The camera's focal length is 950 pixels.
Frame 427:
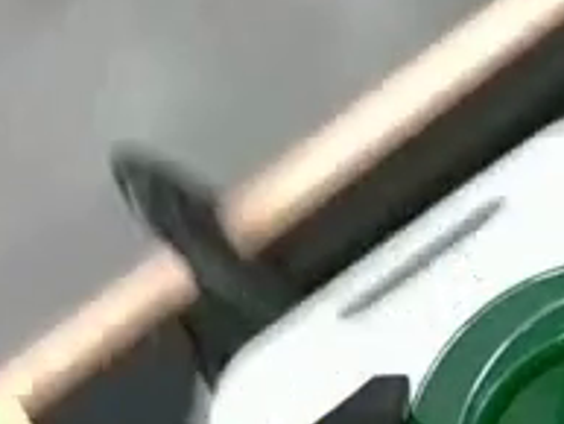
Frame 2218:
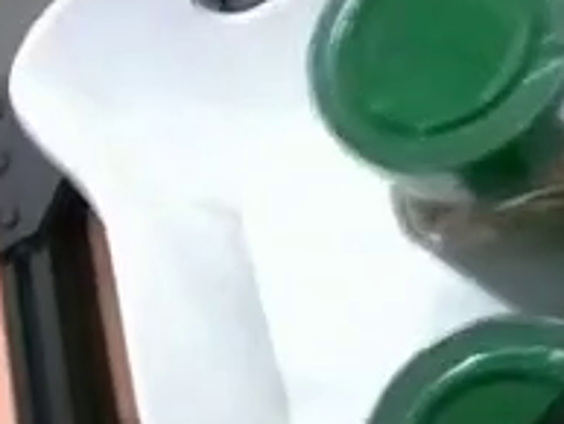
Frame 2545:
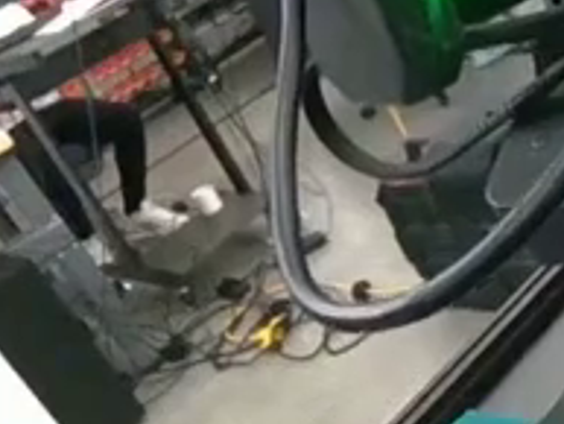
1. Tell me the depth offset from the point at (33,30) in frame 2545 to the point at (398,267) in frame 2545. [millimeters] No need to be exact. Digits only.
-515
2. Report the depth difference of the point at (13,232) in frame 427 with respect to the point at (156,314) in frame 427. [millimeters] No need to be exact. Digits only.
1090
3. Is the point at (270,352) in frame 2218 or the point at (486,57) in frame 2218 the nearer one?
point at (486,57) in frame 2218
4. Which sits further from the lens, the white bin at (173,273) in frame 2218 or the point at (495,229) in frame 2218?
white bin at (173,273) in frame 2218
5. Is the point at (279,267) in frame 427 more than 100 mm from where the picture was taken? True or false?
true
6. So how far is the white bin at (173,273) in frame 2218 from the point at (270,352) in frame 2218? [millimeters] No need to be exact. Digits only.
39
